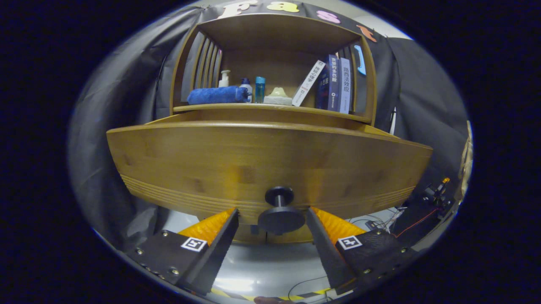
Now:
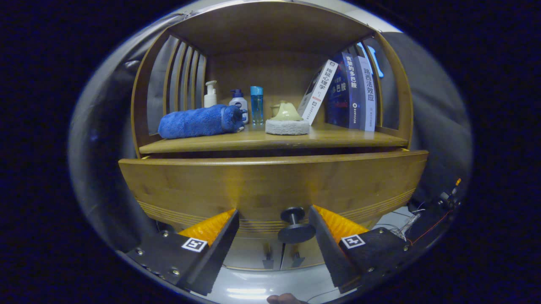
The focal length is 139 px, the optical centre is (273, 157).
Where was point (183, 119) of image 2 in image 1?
[209, 92]
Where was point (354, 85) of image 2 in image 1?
[334, 79]
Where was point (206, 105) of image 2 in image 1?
[223, 86]
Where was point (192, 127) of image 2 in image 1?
[215, 97]
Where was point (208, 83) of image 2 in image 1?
[223, 72]
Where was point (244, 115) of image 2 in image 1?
[249, 97]
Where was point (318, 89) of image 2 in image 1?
[307, 81]
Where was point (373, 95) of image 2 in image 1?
[348, 87]
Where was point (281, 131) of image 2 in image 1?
[273, 102]
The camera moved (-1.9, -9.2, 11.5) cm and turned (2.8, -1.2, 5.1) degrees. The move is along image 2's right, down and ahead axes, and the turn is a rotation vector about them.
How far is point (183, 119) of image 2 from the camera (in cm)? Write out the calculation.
Same point in image 1: (209, 92)
Lens distortion: too large to triangulate
Estimated depth ≈ 20.6 cm
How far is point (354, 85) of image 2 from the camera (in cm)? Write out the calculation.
Same point in image 1: (334, 79)
Lens distortion: too large to triangulate
Estimated depth ≈ 26.9 cm
